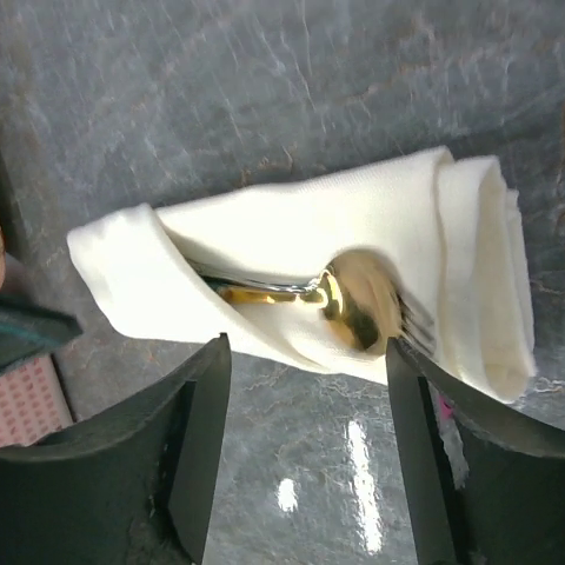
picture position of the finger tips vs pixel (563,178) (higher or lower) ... lower
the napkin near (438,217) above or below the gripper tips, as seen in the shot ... above
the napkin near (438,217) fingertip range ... 6 cm
